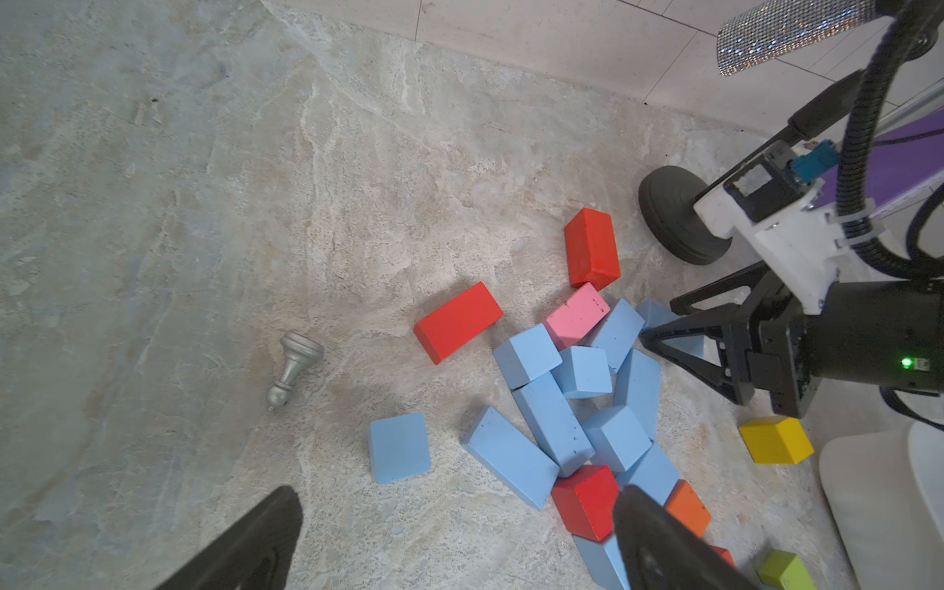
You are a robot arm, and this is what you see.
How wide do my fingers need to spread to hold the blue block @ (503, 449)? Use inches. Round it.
1in
